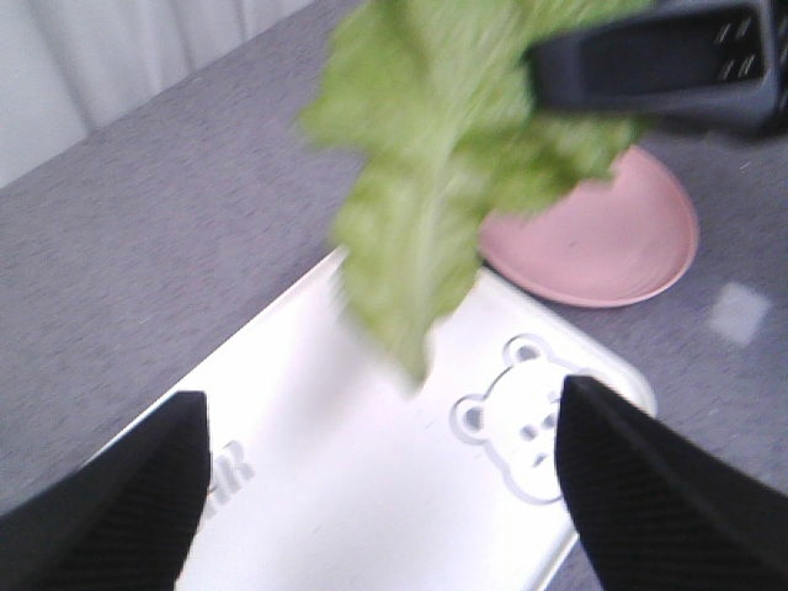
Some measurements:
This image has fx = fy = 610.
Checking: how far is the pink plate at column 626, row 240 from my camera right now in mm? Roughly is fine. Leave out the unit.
529
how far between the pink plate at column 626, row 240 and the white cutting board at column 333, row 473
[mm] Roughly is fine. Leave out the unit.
316
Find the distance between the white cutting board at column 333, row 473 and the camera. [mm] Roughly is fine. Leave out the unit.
412
